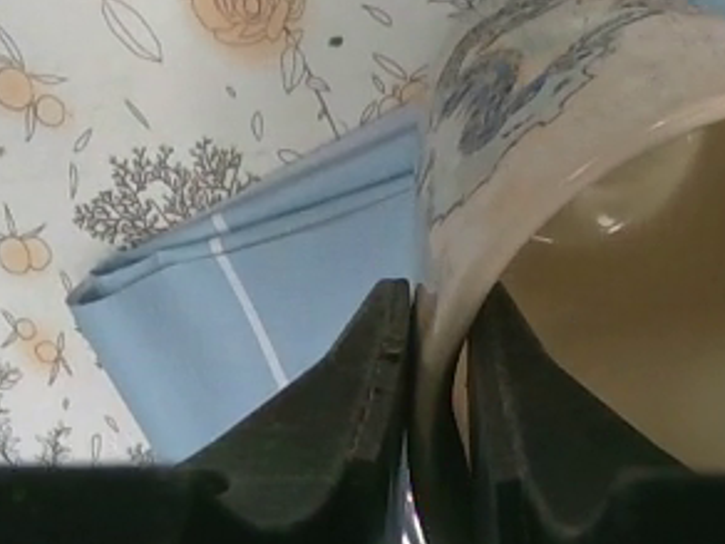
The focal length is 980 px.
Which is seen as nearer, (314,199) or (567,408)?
(567,408)

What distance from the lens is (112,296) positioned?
0.262 m

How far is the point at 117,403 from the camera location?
29.7 cm

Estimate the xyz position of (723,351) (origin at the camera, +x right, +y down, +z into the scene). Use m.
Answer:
(0.070, 0.015, 0.185)

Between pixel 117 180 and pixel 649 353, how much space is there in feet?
0.495

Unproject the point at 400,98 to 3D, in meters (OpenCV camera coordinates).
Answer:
(0.010, -0.046, 0.253)

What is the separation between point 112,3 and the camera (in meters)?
0.250

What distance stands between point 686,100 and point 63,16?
0.191 meters

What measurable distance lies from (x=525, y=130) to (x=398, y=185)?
13.0 centimetres

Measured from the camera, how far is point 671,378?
18.5cm

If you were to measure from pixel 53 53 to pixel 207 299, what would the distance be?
76 millimetres

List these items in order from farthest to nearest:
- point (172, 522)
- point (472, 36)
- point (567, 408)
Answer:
point (472, 36) > point (567, 408) > point (172, 522)

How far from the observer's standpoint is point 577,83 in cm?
12.7

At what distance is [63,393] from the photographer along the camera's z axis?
29.7 centimetres

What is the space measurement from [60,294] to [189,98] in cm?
7.0

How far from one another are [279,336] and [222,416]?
27mm

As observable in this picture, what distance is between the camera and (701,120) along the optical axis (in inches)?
4.10

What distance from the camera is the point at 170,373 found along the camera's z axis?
0.896 ft

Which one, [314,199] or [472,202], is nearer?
[472,202]

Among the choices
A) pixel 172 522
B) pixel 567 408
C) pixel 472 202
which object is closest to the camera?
pixel 172 522

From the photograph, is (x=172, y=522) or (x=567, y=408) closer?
(x=172, y=522)

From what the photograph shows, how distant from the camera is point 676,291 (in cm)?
19.9

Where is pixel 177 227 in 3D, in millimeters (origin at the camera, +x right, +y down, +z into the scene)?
(-50, -13, 272)
